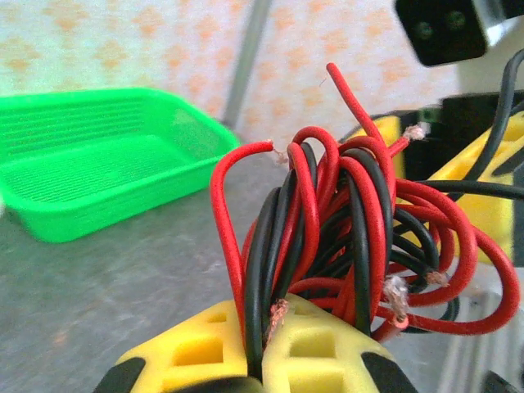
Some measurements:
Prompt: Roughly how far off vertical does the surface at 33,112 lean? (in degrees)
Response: 11

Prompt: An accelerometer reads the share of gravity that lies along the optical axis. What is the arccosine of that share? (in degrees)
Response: 56

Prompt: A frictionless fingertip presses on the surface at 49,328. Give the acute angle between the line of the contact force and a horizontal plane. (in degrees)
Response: 90

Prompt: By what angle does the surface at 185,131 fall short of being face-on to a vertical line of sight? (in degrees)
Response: 79

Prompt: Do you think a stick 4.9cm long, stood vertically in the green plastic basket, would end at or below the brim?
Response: Yes

